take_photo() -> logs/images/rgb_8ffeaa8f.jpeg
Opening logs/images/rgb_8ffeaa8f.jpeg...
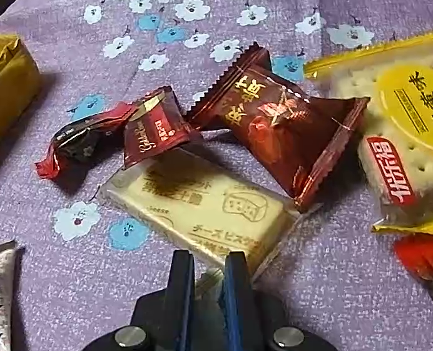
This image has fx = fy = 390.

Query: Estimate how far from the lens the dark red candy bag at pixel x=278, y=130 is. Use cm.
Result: Approx. 14.0cm.
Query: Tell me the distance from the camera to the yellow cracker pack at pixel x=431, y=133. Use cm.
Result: Approx. 12.7cm.
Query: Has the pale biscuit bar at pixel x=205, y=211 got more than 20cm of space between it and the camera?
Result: No.
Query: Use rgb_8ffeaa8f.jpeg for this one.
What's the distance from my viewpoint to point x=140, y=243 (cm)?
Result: Approx. 15.6cm.
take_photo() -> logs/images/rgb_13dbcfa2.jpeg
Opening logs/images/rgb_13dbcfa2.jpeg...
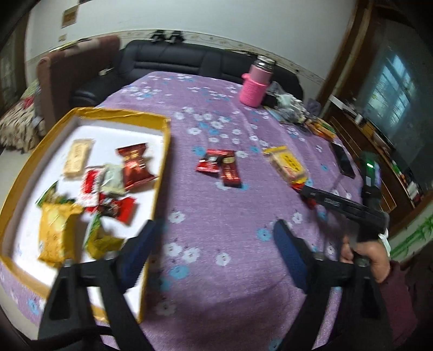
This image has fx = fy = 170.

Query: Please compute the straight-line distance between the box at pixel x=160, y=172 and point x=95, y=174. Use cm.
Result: Approx. 10.0cm.
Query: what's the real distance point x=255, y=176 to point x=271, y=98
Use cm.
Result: Approx. 39.7cm.
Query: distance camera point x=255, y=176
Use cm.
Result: Approx. 29.5cm.
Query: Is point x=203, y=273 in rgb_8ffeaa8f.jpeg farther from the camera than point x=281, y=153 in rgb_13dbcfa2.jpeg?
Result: No.
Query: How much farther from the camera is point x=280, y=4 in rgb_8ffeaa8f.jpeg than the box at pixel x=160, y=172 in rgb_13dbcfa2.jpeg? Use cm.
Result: 3.9cm.
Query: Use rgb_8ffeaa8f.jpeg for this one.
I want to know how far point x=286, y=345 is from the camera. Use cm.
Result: Approx. 7.6cm.
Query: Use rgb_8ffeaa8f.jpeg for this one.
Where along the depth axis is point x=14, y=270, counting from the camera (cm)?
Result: Approx. 16.4cm.
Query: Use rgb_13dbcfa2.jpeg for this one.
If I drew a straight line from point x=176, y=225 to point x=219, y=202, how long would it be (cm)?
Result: Approx. 7.2cm.
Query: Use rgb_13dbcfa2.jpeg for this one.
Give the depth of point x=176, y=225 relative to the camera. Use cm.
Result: Approx. 19.8cm.
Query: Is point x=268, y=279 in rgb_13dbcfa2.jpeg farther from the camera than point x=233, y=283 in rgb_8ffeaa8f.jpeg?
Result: Yes.
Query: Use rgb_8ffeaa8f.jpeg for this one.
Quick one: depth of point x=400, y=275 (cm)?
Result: Approx. 11.9cm.
